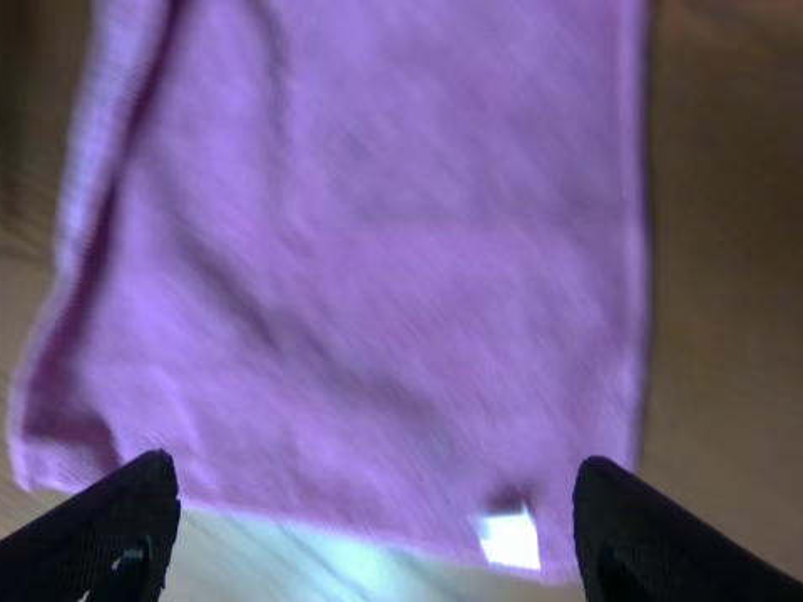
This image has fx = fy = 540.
- What would it take, sideways and vertically, for the arm to point at the white tag @ x=507, y=529?
- 5.4 centimetres to the right and 10.3 centimetres down should do it.
- Along the direction of approach, how far does the purple fabric @ x=345, y=320 lie ahead of the tips?
- About 14.1 centimetres, forward only.
- Tell me how much farther the gripper must advance to line up with the white tag @ x=507, y=529.
- Looks like 8.7 centimetres.
- Side of the purple fabric @ x=345, y=320 with respect to the end effector: left or right?
- It's left for the purple fabric @ x=345, y=320.
